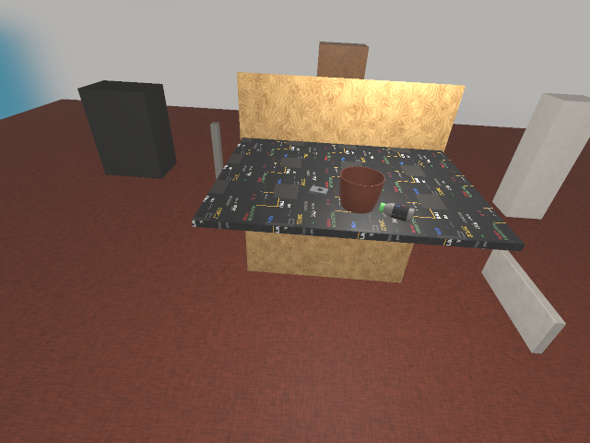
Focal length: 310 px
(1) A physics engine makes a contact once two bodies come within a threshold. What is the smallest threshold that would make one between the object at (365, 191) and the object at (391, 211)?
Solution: approximately 13mm
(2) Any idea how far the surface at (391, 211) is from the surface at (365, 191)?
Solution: approximately 111mm
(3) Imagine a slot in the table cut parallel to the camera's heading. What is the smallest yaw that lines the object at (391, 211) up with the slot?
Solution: approximately 64 deg
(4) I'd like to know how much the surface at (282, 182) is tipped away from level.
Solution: approximately 0 deg
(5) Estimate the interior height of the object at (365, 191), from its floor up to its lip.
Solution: approximately 108mm
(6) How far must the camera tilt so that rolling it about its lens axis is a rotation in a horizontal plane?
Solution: approximately 56 deg
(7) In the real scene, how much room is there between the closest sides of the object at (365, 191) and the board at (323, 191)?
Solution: approximately 56mm
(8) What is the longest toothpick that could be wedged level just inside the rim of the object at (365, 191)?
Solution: approximately 142mm
